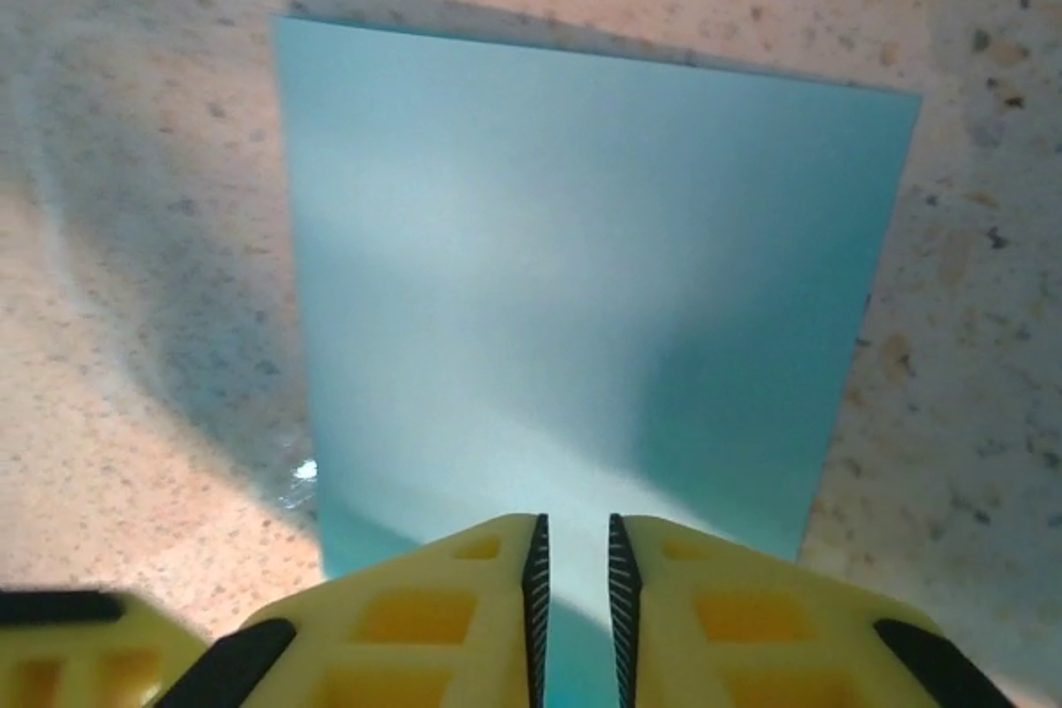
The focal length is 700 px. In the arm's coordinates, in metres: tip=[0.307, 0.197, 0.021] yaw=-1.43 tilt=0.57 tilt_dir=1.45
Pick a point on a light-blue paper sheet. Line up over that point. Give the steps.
Light-blue paper sheet: pixel (584, 269)
Where the gripper would land: (628, 493)
Offset right in the picture: about -0.006 m
Offset up in the picture: about 0.034 m
Picture right, in the arm's axes = (cos(yaw), sin(yaw)) = (cos(-1.43), sin(-1.43)) = (0.140, -0.990)
Picture up, in the arm's axes = (-sin(yaw), cos(yaw)) = (0.990, 0.140)
Move = offset right * picture right + offset up * picture up = -0.006 * (0.140, -0.990) + 0.034 * (0.990, 0.140) = (0.033, 0.011) m
Goal = tip + move = (0.307, 0.197) + (0.033, 0.011) = (0.340, 0.208) m
Distance to move = sqrt(0.033^2 + 0.011^2) = 0.035 m
Lined up to begin with (within 0.02 m)? 0.035 >= 0.02, so no
